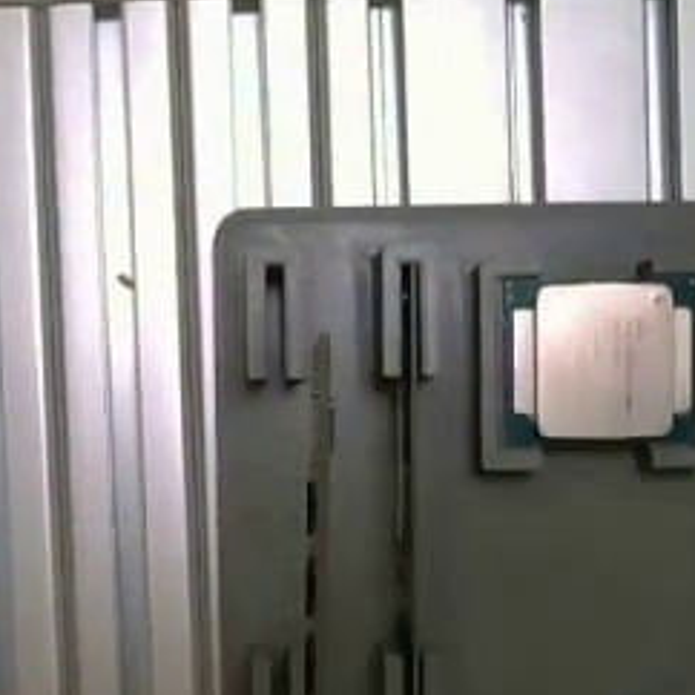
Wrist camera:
Hey, how wide's the square silver processor chip? A rough figure will do.

For the square silver processor chip, the width is 4 cm.

